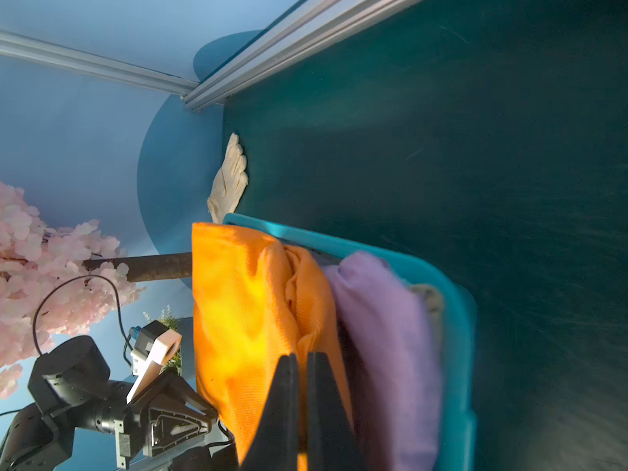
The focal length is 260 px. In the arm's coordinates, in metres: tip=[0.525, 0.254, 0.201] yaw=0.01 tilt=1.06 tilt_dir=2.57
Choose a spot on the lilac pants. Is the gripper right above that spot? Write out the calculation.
Lilac pants: pixel (384, 325)
Going straight down, the gripper lands at: (385, 346)
Gap right in the image ≈ -0.001 m
Gap up in the image ≈ 0.009 m
Image right, in the arm's axes = (cos(yaw), sin(yaw)) = (cos(0.01), sin(0.01)) = (1.000, 0.010)
Image up, in the arm's axes = (-sin(yaw), cos(yaw)) = (-0.010, 1.000)
Move = gap right · image right + gap up · image up = -0.001 · (1.000, 0.010) + 0.009 · (-0.010, 1.000) = (-0.001, 0.009) m
New position = tip + move = (0.525, 0.254) + (-0.001, 0.009) = (0.524, 0.263) m
Length of the move = √((-0.001)² + 0.009²) = 0.009 m
Lined up (within 0.02 m)? 0.009 < 0.02, so yes
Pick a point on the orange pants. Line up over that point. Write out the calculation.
Orange pants: pixel (240, 317)
Going straight down, the gripper lands at: (385, 346)
Gap right in the image ≈ -0.182 m
Gap up in the image ≈ -0.030 m (measured in the arm's xy plane; from this camera angle, the point appears above the landing spot)
Image right, in the arm's axes = (cos(yaw), sin(yaw)) = (cos(0.01), sin(0.01)) = (1.000, 0.010)
Image up, in the arm's axes = (-sin(yaw), cos(yaw)) = (-0.010, 1.000)
Move = gap right · image right + gap up · image up = -0.182 · (1.000, 0.010) + (-0.030) · (-0.010, 1.000) = (-0.182, -0.032) m
New position = tip + move = (0.525, 0.254) + (-0.182, -0.032) = (0.343, 0.222) m
Length of the move = √((-0.182)² + (-0.032)²) = 0.185 m
Already lined up (within 0.02 m)? 0.185 ≥ 0.02, so no
